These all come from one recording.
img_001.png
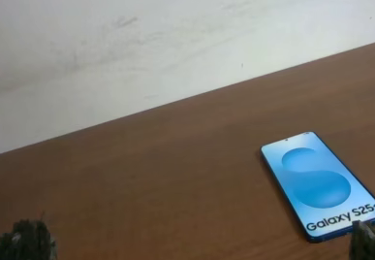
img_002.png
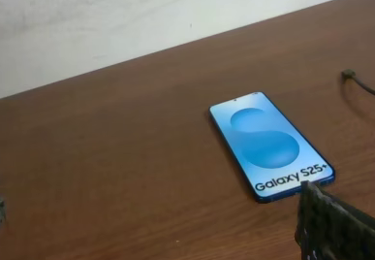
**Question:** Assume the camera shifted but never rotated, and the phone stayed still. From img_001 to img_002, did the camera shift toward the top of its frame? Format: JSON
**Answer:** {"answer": "no"}

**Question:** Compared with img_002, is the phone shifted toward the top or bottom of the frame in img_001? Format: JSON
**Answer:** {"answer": "bottom"}

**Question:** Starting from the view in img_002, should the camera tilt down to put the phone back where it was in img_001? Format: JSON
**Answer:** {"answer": "no"}

